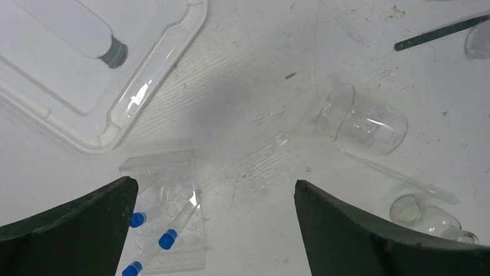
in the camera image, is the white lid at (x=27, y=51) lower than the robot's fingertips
no
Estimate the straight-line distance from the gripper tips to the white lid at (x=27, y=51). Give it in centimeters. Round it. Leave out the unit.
27
